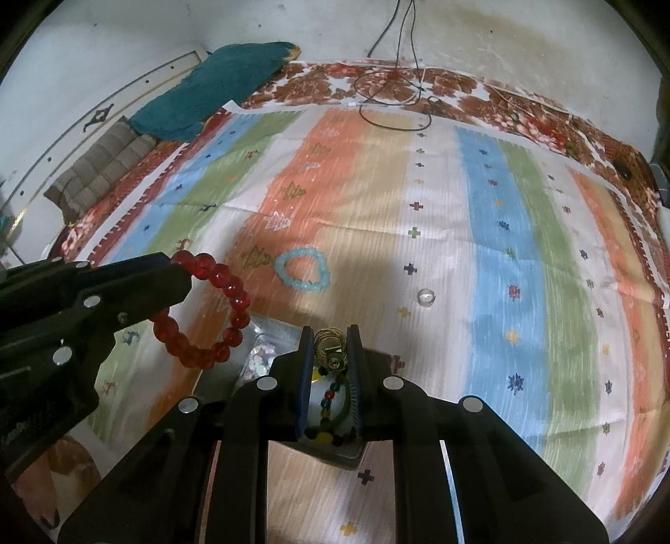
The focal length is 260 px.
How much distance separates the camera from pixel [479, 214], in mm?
334
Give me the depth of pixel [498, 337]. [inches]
9.3
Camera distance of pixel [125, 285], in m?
0.070
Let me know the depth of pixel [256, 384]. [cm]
7.6
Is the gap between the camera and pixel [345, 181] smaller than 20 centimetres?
No.
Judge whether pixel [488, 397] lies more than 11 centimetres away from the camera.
Yes.
